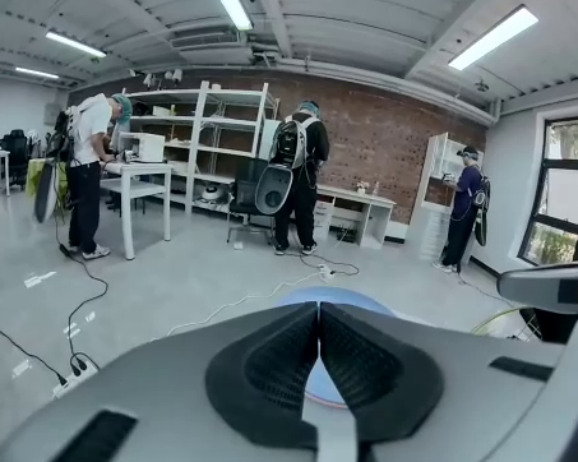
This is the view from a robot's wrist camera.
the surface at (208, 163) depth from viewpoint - 3.0 metres
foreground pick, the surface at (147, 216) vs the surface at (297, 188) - The surface at (297, 188)
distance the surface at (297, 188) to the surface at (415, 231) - 2.0 metres
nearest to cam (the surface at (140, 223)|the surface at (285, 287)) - The surface at (285, 287)
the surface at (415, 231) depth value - 2.5 metres
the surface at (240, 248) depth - 2.0 metres
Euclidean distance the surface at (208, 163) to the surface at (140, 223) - 1.5 metres
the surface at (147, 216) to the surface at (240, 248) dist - 1.5 metres
